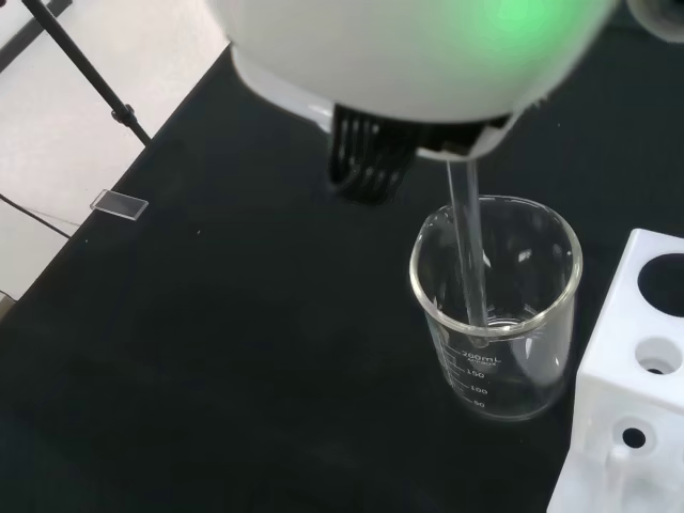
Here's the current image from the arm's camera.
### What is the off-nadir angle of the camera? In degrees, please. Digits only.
39

